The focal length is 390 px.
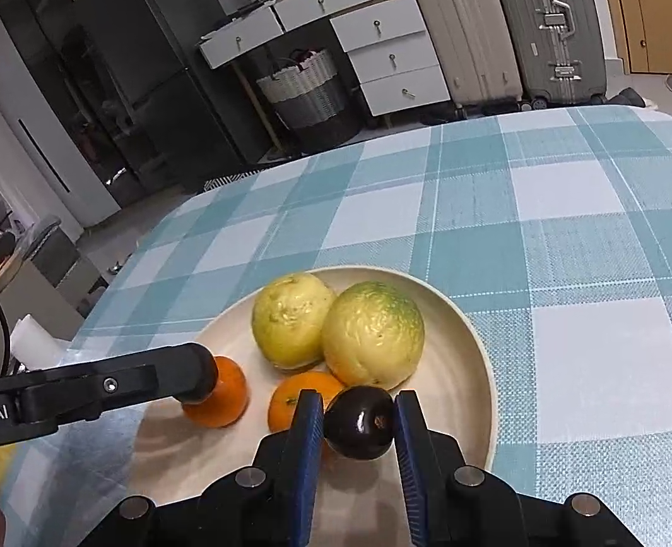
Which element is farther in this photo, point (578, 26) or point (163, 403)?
point (578, 26)

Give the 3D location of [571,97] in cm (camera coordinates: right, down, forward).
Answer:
(99.6, -79.2, 133.1)

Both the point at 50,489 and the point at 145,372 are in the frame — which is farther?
the point at 50,489

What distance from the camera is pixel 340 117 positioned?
74.04 inches

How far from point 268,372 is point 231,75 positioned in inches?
91.59

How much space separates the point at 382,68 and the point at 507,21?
60.8 cm

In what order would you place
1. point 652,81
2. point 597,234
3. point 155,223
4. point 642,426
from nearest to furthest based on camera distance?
point 642,426, point 597,234, point 652,81, point 155,223

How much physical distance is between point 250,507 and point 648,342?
19.0cm

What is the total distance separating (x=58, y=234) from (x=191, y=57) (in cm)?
119.0

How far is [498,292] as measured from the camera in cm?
20.8

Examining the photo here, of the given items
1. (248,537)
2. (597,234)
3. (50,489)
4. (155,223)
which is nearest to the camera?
(248,537)

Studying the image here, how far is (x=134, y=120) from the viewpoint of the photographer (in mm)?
2251

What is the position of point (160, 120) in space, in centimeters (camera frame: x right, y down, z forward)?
(-112.1, -99.1, 216.7)

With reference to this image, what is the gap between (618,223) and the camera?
205 mm

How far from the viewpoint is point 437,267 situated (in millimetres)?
244

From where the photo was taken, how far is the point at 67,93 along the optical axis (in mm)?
2326

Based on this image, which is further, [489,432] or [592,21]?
[592,21]

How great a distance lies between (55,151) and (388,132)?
2893mm

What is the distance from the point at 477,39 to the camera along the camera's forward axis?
52.53 inches

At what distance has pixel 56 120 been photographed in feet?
8.110

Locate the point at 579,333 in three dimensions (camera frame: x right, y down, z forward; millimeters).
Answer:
(123, 28, 166)

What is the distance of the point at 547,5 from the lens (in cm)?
109.3

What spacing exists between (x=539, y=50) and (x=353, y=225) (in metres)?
1.528
